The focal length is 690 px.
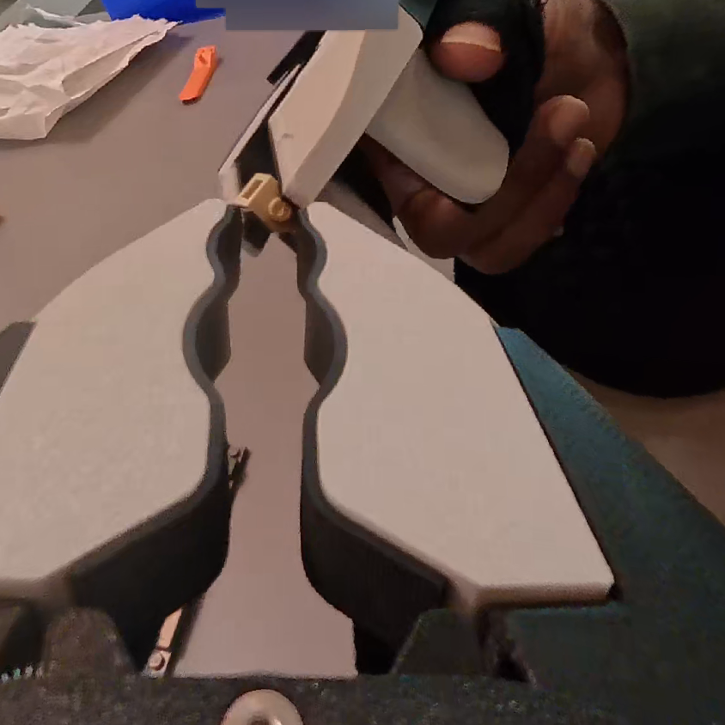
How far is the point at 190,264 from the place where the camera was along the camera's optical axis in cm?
10.2

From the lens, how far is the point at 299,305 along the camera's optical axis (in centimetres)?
34.3

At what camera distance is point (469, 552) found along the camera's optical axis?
0.234 ft

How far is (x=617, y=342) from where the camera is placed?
10.99 inches

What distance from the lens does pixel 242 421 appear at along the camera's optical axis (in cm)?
30.6

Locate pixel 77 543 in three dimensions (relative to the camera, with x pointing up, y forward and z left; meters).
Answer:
(-0.016, 0.066, 0.028)

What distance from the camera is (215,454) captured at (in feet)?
0.249

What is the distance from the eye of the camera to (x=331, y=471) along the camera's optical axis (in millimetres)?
77

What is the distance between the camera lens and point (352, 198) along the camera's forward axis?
196mm

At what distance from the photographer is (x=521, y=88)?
179mm
